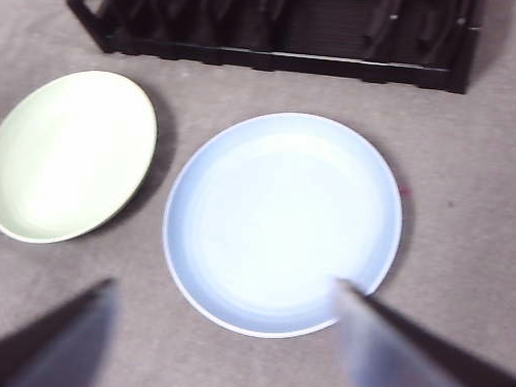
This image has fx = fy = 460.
Depth to the plate rack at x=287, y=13, please.
a) 40.2 in
b) 19.1 in

b

Give the two-axis move, ignoring depth, that centers the gripper on the plate rack.
a) 2.3 in to the right; 3.1 in down
b) 2.3 in to the left; 3.1 in up
c) 2.3 in to the right; 3.1 in up
d) 2.3 in to the left; 3.1 in down

c

How far ahead of the fingertips is the green plate at x=69, y=154, measured along the gripper's pointing direction?
a) 14.6 in
b) 3.8 in
c) 28.8 in
d) 7.4 in

a

Is the gripper going to be short of the blue plate at x=283, y=221 even after moving 20 in in the direction it points?
a) Yes
b) No

b

Is the blue plate at x=283, y=221 to the gripper's left or to its right?
a) right
b) left

a

